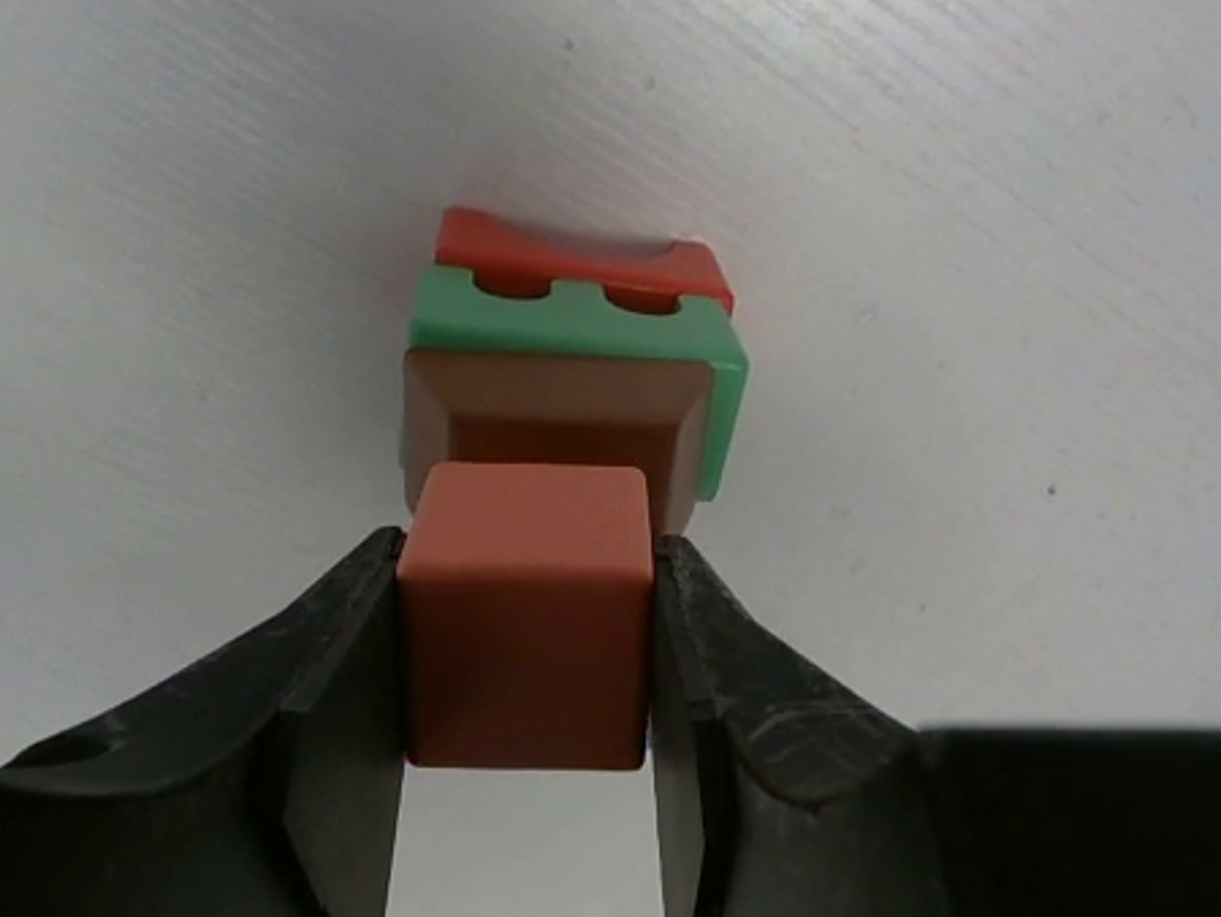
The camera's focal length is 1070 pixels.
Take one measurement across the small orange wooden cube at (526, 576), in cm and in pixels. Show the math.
True span ≈ 3.9 cm
Edges: (523, 765), (528, 464)
Span in the image = √((528 - 523)² + (765 - 464)²) = 301 px
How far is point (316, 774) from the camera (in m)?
0.088
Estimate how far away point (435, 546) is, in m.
0.128
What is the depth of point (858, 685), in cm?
30.1
